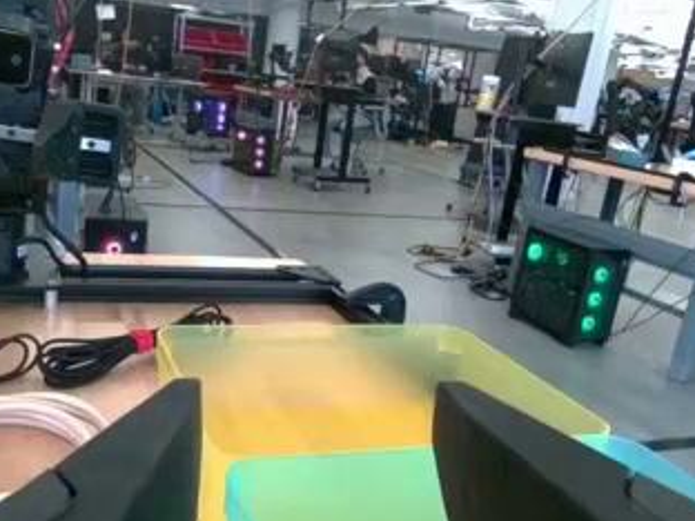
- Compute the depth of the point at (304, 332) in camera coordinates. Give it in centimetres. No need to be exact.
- 56 cm
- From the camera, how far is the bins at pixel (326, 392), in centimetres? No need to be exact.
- 57 cm
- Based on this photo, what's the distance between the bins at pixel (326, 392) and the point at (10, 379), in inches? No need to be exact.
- 10 in
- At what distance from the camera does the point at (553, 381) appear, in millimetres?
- 2955 mm
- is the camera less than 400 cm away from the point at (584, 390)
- yep
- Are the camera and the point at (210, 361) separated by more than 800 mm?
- nope
